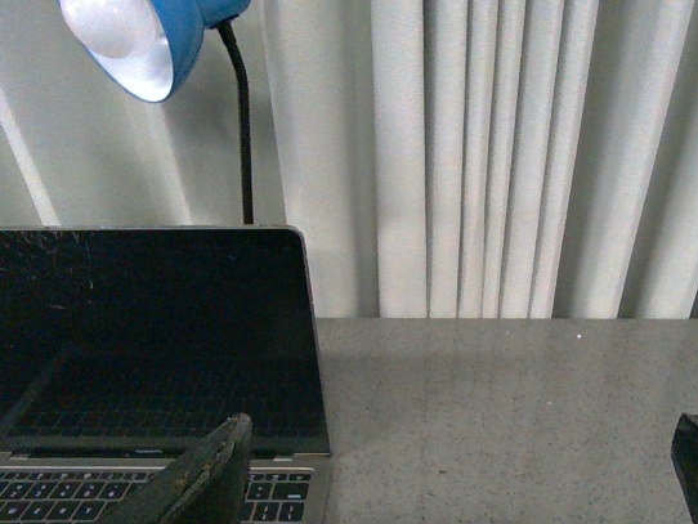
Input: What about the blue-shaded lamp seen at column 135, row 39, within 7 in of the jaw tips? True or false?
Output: False
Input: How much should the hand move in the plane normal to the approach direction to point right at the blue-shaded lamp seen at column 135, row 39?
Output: Left by 7.9 in, then up by 2.3 in
